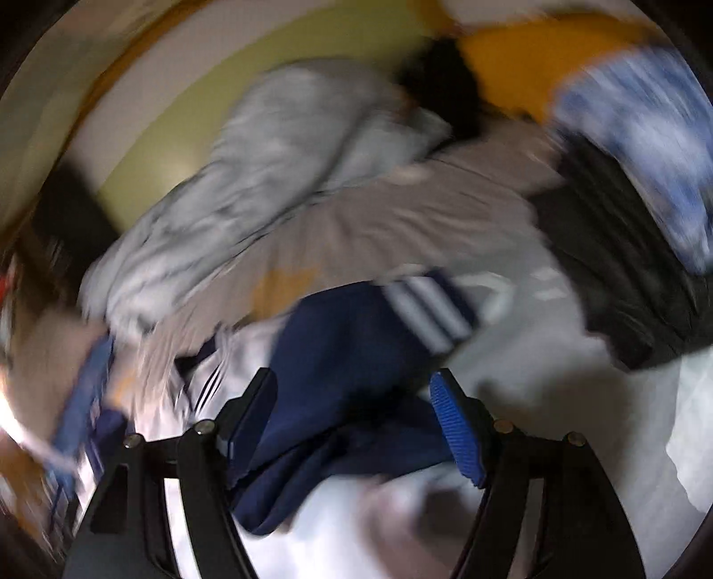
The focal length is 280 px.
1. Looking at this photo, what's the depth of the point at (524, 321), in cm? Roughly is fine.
Close to 18 cm.
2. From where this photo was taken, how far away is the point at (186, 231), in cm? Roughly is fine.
59 cm.
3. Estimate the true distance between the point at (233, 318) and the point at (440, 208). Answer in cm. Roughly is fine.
37 cm or so.
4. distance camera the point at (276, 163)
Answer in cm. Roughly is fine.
The camera is 49 cm from the point at (276, 163).
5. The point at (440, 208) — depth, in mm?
347 mm.
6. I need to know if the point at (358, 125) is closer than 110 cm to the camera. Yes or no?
Yes.
